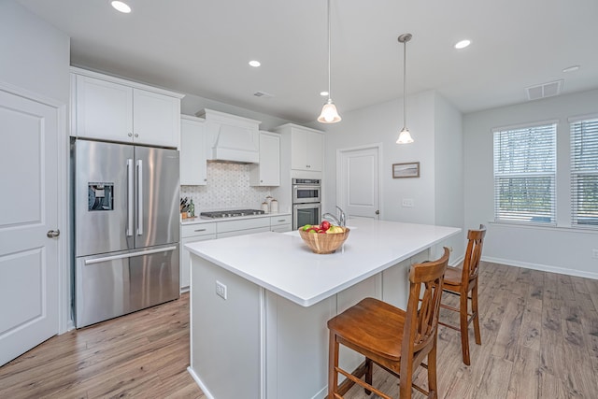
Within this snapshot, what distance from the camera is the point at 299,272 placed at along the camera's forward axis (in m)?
1.19

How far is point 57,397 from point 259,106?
3.99 meters

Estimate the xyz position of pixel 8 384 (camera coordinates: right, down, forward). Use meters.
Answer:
(-1.93, 1.23, 1.70)

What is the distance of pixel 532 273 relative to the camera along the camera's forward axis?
3916mm

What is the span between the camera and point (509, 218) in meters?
4.34

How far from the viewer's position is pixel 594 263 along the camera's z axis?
3633 mm

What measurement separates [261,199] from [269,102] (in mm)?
1687

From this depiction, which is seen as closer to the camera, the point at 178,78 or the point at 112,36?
the point at 112,36

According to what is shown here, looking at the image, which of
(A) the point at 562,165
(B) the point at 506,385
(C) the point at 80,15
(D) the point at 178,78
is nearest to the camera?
(B) the point at 506,385

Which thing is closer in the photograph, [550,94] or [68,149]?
[68,149]

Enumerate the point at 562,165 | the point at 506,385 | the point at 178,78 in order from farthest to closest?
1. the point at 562,165
2. the point at 178,78
3. the point at 506,385

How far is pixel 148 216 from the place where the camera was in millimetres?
2754

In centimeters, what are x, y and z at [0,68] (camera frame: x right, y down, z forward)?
(-215, -94, 184)

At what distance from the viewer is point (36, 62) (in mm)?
2051

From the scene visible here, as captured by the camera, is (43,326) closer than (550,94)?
Yes

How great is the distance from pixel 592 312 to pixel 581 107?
2860 mm

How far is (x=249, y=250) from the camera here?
1.61 metres

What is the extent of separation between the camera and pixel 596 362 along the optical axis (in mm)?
1908

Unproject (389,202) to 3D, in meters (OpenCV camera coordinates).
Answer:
(1.43, 0.04, 4.04)

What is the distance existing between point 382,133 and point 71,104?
3.84 meters

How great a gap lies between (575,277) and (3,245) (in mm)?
6512

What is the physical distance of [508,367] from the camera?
1858mm

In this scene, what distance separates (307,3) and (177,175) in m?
2.18
